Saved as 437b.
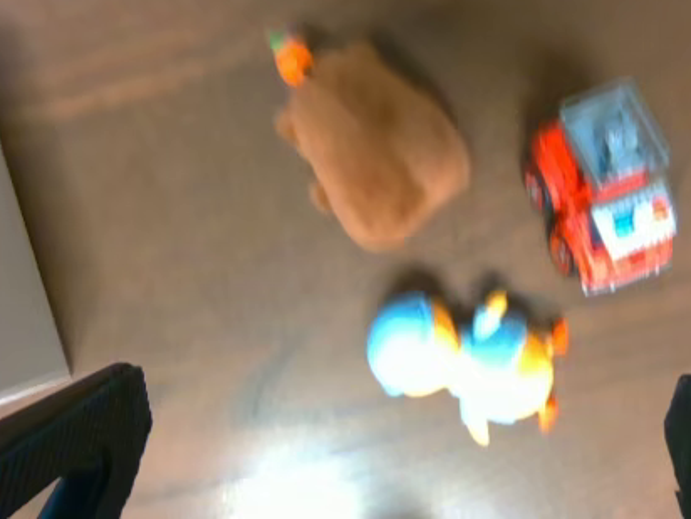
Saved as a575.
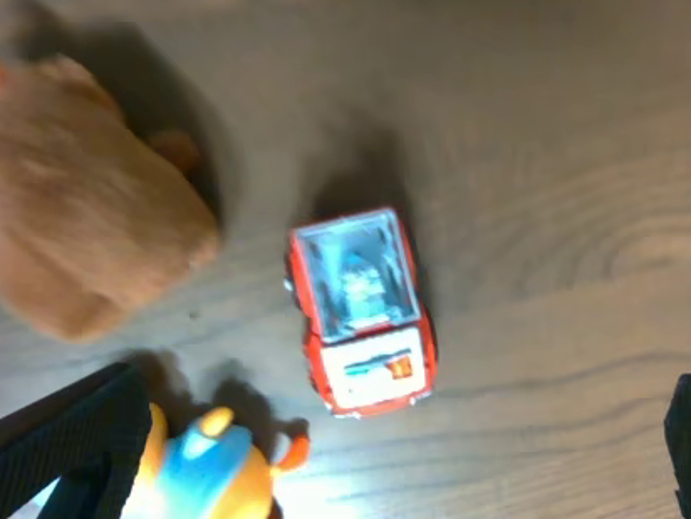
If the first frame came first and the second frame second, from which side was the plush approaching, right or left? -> right
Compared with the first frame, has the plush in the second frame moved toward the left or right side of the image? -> left
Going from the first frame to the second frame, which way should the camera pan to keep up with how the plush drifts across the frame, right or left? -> left
